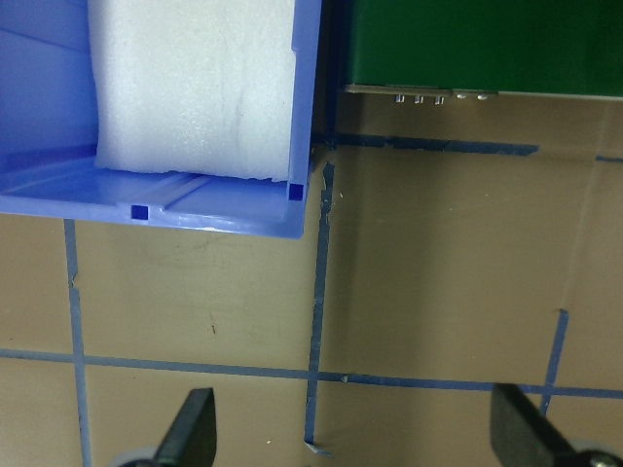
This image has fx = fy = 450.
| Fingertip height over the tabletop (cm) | 26.4 |
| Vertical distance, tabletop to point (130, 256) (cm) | 0.0 |
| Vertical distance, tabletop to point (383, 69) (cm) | 6.6 |
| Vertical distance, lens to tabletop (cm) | 40.3 |
